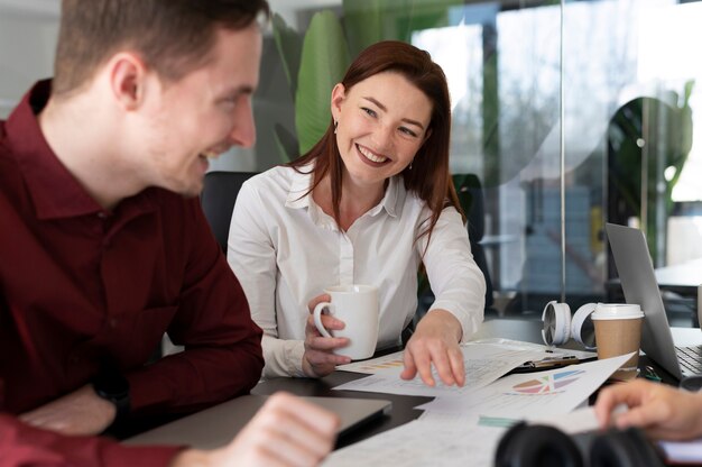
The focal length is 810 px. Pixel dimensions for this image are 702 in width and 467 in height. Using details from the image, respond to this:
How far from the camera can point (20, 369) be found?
41.5 inches

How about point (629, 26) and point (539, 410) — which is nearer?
point (539, 410)

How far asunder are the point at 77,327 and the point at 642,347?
1.06m

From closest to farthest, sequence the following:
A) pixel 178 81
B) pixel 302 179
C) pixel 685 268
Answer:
pixel 178 81, pixel 302 179, pixel 685 268

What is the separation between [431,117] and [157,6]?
40.9 inches

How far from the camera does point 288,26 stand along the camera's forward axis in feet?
12.6

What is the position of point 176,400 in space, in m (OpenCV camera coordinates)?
(-0.26, 0.24, 1.18)

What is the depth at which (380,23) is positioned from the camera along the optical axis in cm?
392

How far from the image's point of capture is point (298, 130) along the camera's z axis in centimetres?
386

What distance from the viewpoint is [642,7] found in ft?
12.3

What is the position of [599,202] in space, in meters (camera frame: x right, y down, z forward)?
(1.20, -0.15, 3.88)

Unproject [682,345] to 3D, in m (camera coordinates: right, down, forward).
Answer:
(0.69, 0.23, 1.67)

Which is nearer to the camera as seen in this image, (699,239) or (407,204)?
(407,204)

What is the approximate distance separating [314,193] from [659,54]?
2.49 metres

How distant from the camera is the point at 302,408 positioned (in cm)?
73

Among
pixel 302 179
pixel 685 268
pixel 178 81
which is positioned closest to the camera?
pixel 178 81

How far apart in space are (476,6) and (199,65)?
3122 mm

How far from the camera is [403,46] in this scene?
73.9 inches

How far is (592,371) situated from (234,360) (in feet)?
1.86

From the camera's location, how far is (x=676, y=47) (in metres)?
3.75

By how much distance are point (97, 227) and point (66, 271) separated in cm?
7

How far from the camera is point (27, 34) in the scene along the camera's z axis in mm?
2959

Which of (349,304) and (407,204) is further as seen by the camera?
(407,204)
